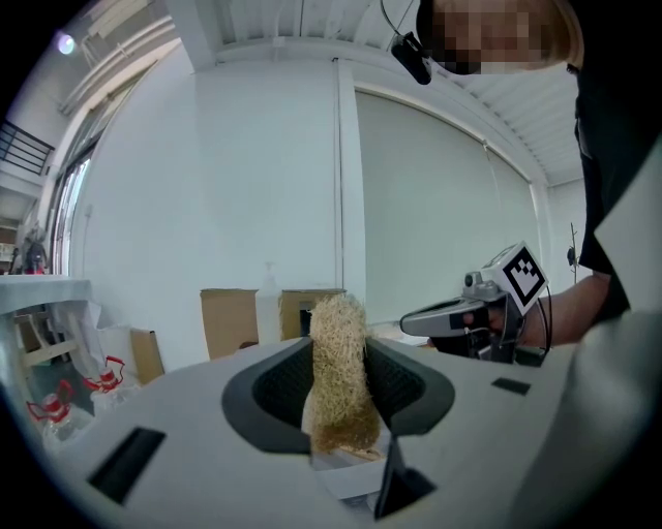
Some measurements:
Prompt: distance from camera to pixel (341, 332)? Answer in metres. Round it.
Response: About 0.10 m

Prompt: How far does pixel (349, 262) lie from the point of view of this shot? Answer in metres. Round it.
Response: About 0.63 m

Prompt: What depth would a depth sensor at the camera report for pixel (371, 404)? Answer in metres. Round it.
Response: About 0.09 m

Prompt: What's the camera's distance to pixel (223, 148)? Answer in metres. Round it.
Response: About 0.57 m

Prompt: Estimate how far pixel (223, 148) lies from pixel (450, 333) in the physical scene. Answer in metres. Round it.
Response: About 1.02 m

